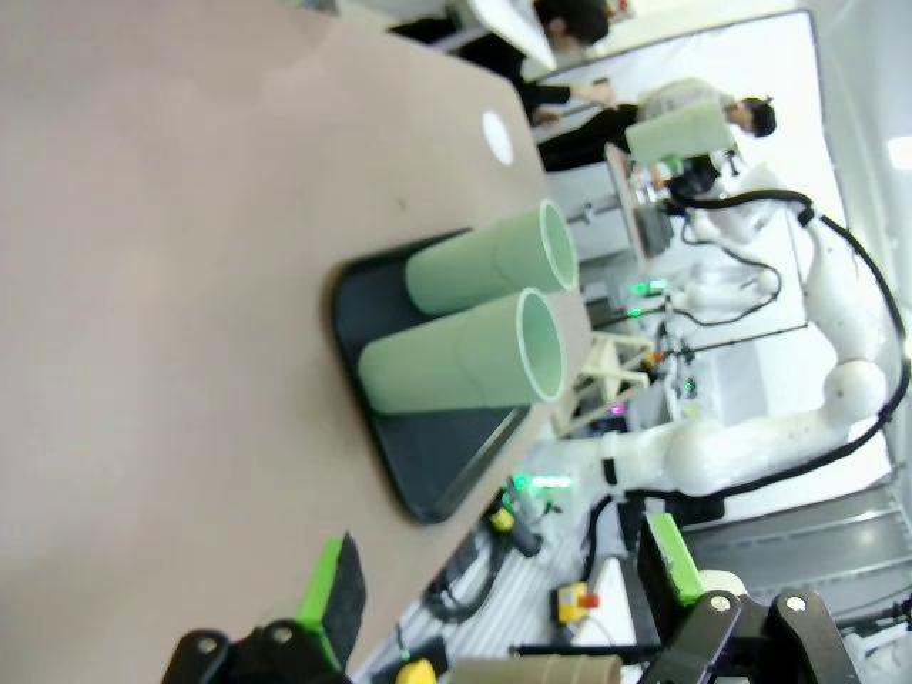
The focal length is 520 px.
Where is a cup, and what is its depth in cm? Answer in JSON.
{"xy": [486, 264], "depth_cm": 47.6}
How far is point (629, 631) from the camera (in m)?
1.186
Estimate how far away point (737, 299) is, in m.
2.117
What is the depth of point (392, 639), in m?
0.607
